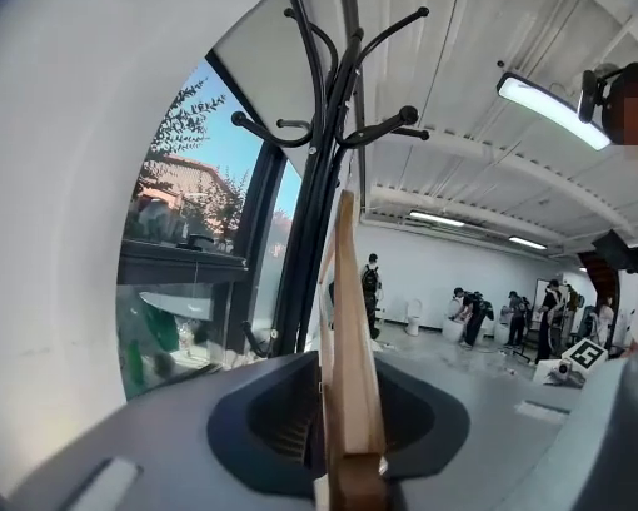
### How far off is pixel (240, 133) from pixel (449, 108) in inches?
About 73.9in

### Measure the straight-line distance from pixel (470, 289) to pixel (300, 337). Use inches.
About 201.4in

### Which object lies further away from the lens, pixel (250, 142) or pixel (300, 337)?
Pixel (250, 142)

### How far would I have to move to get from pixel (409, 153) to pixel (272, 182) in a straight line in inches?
About 83.2in

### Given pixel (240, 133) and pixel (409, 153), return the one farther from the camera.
Pixel (409, 153)

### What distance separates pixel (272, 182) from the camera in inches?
About 40.8in

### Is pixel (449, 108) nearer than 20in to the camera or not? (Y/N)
N

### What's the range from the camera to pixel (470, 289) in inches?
About 146.0in

